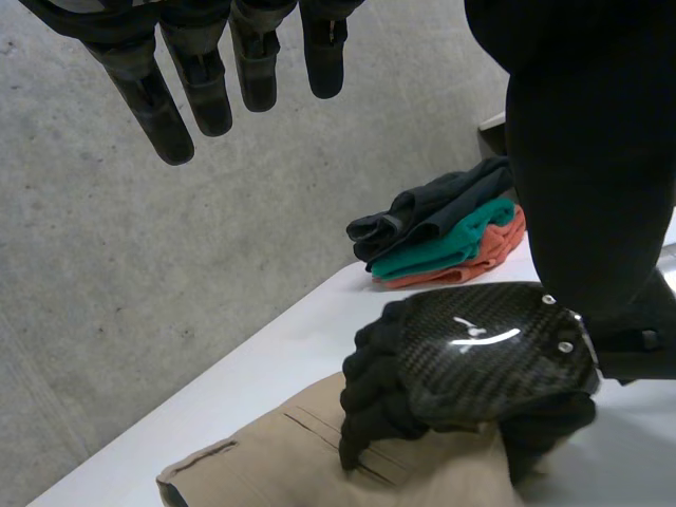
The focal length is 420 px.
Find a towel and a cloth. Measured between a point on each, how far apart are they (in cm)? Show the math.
Towel: pixel (501, 240), depth: about 62.6 cm
Cloth: pixel (426, 211), depth: about 59.2 cm
Gap across the image: about 12.7 cm
Depth gap = 62.6 - 59.2 = 3.4 cm
Total distance = sqrt(gap across the image^2 + depth gap^2) = sqrt(12.7^2 + 3.4^2) = 13.1 cm
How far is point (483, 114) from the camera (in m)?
1.737
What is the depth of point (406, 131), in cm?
129.5
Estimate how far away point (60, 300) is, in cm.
59.1
